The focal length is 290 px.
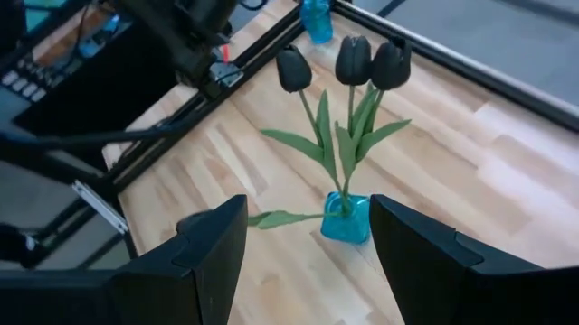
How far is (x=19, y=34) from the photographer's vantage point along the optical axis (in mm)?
1432

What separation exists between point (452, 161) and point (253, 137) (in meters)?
0.402

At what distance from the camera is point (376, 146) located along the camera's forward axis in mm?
551

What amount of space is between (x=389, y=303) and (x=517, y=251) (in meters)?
0.193

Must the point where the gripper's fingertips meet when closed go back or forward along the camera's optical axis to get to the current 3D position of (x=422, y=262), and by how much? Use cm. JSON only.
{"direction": "back", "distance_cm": 3.5}

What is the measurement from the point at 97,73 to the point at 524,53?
215.3 cm

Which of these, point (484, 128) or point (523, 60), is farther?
point (523, 60)

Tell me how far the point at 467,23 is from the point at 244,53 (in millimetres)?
1430

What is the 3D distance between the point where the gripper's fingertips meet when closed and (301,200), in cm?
45.4

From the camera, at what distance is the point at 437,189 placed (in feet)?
1.572

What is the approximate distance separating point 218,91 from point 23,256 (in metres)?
0.629

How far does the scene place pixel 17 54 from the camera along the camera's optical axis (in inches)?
56.22

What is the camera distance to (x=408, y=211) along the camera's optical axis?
0.089 metres

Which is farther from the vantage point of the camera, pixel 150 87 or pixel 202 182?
pixel 150 87

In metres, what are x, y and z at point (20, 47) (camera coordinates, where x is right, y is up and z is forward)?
(-1.316, 0.549, 1.430)

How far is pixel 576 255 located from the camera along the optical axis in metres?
0.381

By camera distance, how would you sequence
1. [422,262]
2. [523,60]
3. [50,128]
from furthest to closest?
[50,128]
[523,60]
[422,262]

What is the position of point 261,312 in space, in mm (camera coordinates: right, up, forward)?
(-46, -260, 494)

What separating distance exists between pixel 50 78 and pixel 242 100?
1366 millimetres

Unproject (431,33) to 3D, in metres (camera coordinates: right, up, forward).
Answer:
(0.810, 0.707, 1.641)

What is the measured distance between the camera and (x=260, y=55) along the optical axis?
2.518 ft

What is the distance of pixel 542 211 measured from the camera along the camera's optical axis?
41.3 centimetres

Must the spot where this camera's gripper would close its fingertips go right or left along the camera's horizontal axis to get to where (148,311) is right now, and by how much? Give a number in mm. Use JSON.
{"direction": "left", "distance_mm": 30}

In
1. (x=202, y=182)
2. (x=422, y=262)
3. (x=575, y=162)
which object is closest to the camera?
(x=422, y=262)

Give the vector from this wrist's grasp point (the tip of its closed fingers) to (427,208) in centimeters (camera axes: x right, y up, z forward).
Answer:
(21.4, -6.2, 36.3)

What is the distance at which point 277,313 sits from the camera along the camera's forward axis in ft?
1.590
